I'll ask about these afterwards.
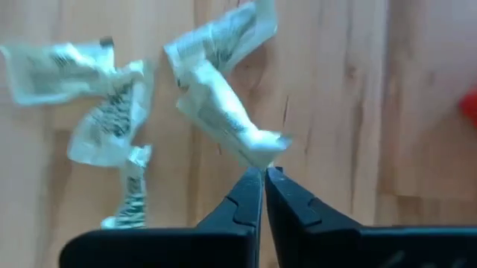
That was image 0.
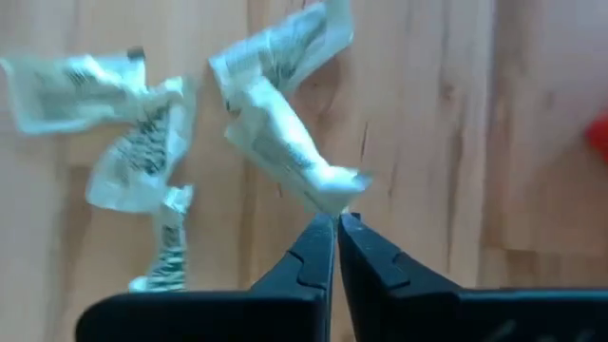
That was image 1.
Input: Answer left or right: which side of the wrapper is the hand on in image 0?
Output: right
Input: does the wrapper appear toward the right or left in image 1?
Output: left
